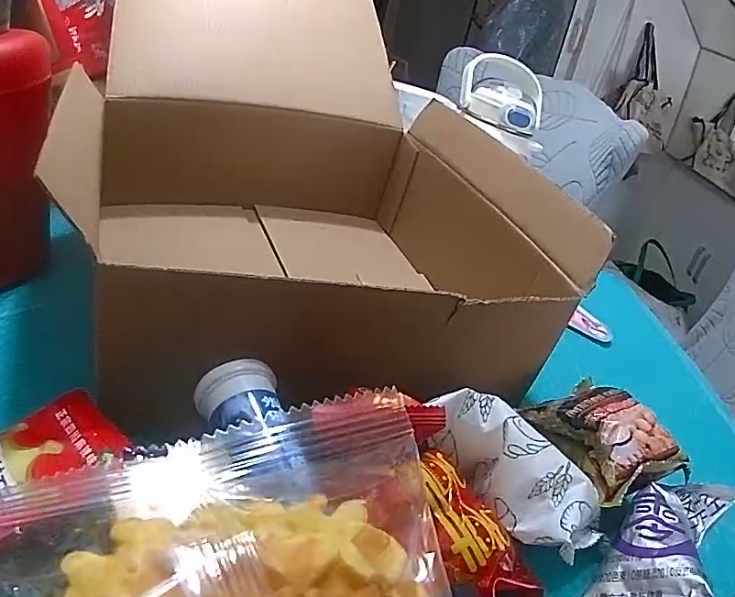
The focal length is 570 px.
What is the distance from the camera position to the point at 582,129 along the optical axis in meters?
0.730

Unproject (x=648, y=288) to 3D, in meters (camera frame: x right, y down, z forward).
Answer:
(1.050, -0.093, 1.929)

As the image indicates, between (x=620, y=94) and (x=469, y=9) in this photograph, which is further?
(x=469, y=9)

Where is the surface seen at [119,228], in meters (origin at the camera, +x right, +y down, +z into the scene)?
(-0.167, -0.054, 0.362)

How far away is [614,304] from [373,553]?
474 mm

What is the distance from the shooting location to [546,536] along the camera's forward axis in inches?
7.35

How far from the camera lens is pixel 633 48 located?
183.6 cm

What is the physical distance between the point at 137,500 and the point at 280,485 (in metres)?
0.028

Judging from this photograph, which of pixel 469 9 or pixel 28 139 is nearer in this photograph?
pixel 28 139

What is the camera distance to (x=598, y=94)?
6.243ft

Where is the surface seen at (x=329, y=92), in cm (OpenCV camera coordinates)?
(-2.3, -16.4, 42.4)

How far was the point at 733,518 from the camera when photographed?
30.8 centimetres

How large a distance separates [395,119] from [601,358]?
24.5cm

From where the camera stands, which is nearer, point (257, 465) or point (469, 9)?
point (257, 465)

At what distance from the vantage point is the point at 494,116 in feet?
1.853

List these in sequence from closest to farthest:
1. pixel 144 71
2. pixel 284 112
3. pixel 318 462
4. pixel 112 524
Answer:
pixel 112 524 → pixel 318 462 → pixel 144 71 → pixel 284 112

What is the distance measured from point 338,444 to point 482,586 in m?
0.104

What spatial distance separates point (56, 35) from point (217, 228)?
19.0 centimetres

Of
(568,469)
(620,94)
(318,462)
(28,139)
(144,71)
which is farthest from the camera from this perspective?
(620,94)

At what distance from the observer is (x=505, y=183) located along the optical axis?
13.76 inches

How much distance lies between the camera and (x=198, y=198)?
0.413m

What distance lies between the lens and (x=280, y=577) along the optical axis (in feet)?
0.274

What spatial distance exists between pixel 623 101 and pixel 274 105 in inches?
75.88
